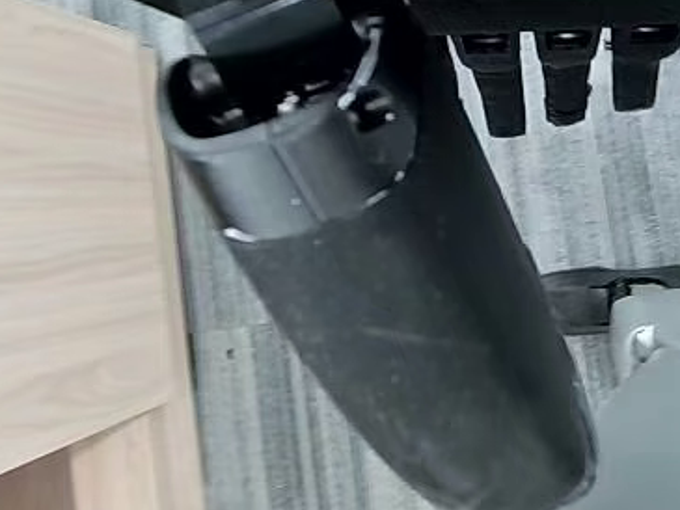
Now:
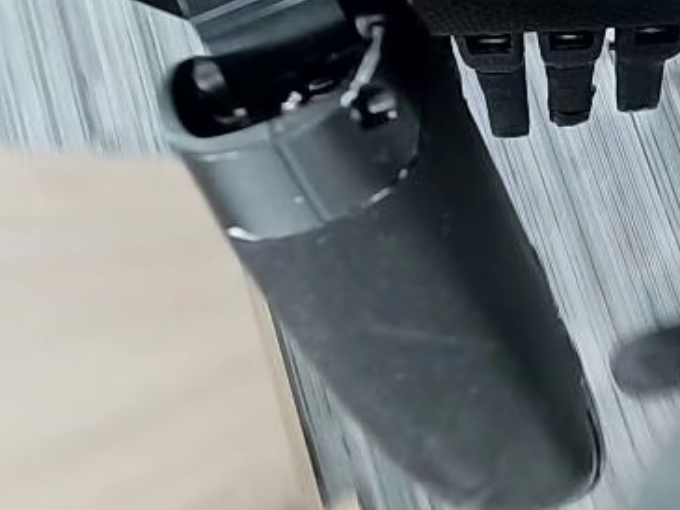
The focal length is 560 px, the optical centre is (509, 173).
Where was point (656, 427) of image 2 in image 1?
hidden
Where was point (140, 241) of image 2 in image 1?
[23, 99]
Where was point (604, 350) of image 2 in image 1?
hidden
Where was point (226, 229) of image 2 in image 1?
on the gripper
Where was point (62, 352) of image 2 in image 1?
out of view
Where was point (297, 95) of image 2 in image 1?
on the gripper
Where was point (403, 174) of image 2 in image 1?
on the gripper
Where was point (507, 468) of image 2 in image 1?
on the gripper
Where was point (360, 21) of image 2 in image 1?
on the gripper
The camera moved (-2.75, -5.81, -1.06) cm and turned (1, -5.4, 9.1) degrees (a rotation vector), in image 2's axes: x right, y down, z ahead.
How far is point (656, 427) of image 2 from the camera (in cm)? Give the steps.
Match in image 1: hidden, so can't triangulate
Depth by eye ≈ 58.3 cm
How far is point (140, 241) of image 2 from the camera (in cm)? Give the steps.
Match in image 1: (23, 99)
Lens distortion: small
Corrected for the turn = (23, 99) rotated by (-1, 5.4, -9.1) degrees = (105, 182)
Parallax in y = 182 - 241 = -59 px
Pixels from centre = 182 - 173 = 9 px
Depth = (focal length × move down - pixels from centre × move ahead) / parallax = (560 × (-5.81) - 9 × (-1.06)) / (-59) = (-3253.6 - (-9.54)) / (-59) = -3244.06 / (-59) = 55.0 cm
